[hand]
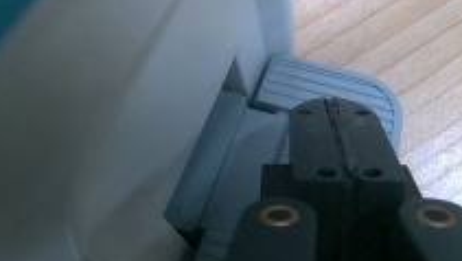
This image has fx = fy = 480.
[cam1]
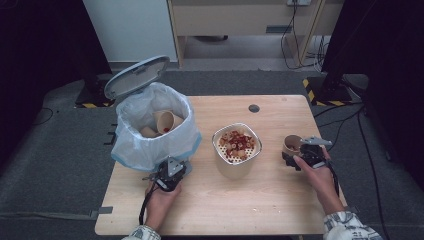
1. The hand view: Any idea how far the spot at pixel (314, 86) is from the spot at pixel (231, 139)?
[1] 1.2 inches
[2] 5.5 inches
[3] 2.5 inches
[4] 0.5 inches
[1]
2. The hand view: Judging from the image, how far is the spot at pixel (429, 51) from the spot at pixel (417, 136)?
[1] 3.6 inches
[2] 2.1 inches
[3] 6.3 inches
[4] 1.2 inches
[4]
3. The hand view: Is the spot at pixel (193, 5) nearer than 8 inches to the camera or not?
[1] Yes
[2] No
[1]
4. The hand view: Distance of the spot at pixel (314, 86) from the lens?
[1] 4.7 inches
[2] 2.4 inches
[1]
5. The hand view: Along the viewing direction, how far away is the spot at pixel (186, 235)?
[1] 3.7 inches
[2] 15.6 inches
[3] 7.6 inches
[1]
